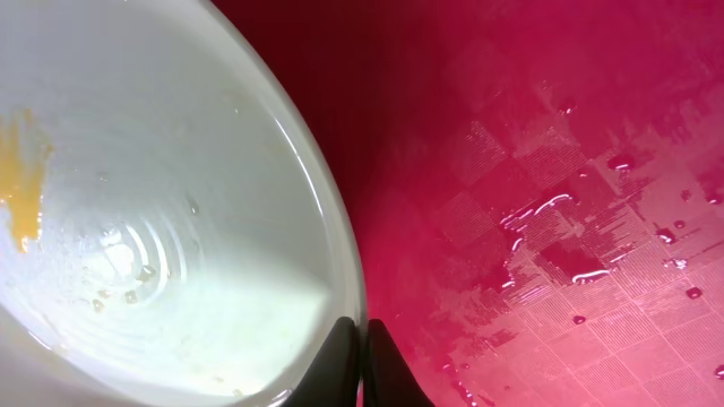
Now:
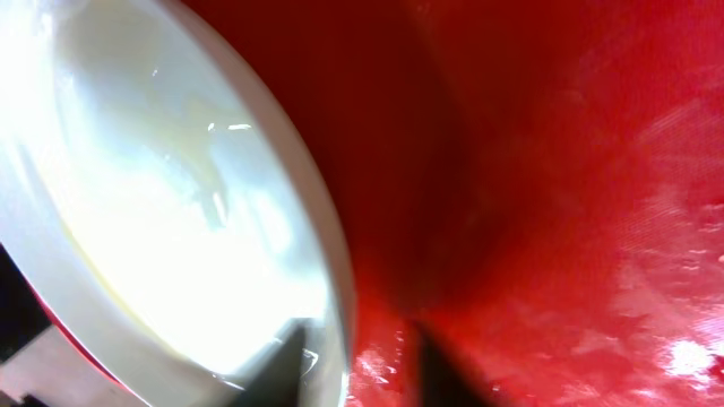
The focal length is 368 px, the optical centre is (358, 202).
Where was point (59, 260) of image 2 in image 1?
out of view
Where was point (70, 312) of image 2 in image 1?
out of view
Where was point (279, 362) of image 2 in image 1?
on the gripper
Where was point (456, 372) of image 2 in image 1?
on the gripper
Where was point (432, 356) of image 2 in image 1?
on the gripper
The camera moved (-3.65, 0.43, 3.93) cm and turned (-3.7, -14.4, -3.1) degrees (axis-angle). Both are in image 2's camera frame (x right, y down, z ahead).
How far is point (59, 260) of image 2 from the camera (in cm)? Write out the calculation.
Match in image 1: out of view, so can't triangulate
Estimated depth ≈ 15.5 cm
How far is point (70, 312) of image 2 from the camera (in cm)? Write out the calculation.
Match in image 1: out of view, so can't triangulate
Estimated depth ≈ 16.0 cm
